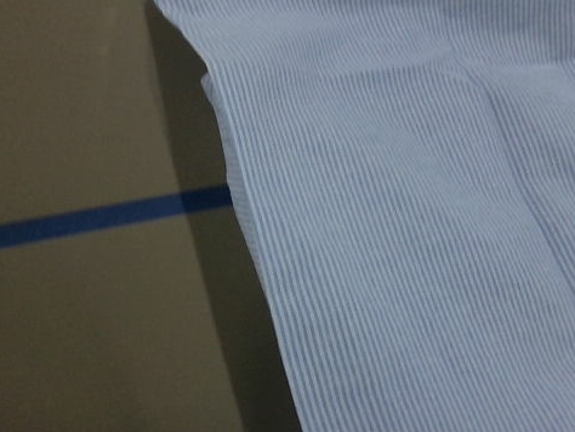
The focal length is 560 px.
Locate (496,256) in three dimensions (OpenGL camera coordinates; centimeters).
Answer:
(8.0, -1.6, -21.6)

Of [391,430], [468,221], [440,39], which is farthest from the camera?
[440,39]

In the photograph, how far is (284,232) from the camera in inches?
7.98

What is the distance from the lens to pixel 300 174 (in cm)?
21.3

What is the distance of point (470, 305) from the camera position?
0.206 metres

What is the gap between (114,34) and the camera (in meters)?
0.250

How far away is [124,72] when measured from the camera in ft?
0.798

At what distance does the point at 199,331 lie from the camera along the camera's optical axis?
8.16 inches

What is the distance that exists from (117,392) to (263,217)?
0.080 metres

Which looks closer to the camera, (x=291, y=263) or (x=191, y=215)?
(x=291, y=263)

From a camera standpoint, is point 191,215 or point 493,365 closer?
point 493,365

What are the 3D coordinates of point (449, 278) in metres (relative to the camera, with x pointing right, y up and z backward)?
(0.060, -0.023, -0.208)

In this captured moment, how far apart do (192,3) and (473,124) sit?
0.130 metres

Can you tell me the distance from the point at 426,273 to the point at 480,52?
0.113 metres

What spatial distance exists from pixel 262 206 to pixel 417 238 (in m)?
0.059

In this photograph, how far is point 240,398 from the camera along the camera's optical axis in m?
0.200

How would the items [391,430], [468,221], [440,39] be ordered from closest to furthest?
[391,430] < [468,221] < [440,39]

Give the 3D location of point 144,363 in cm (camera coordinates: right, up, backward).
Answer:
(-5.1, -5.3, -20.0)

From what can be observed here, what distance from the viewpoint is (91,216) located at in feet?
0.712

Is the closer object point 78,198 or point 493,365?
point 493,365

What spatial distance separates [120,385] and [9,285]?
0.054m

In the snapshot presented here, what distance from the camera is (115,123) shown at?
0.234 meters

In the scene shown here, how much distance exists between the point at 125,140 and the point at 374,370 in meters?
0.134
